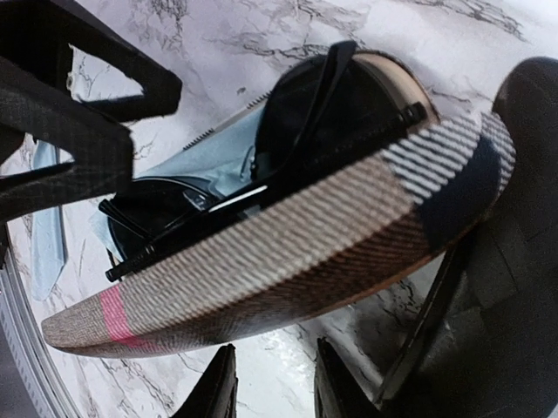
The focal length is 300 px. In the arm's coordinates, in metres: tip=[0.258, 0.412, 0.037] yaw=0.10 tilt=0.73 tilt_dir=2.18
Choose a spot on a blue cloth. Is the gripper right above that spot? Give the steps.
Blue cloth: pixel (47, 235)
Spot straight below the gripper: (299, 340)
Offset right in the image: about -0.219 m
Offset up in the image: about 0.049 m
Image right, in the arm's axes = (cos(yaw), sin(yaw)) = (cos(0.10), sin(0.10)) = (0.995, 0.100)
Image up, in the arm's axes = (-sin(yaw), cos(yaw)) = (-0.100, 0.995)
Move = offset right * image right + offset up * image up = -0.219 * (0.995, 0.100) + 0.049 * (-0.100, 0.995) = (-0.223, 0.027) m
Target = tip + move = (0.258, 0.412) + (-0.223, 0.027) = (0.035, 0.439) m
Distance to move = sqrt((-0.223)^2 + 0.027^2) = 0.225 m
Lined up (within 0.02 m)? 0.225 >= 0.02, so no
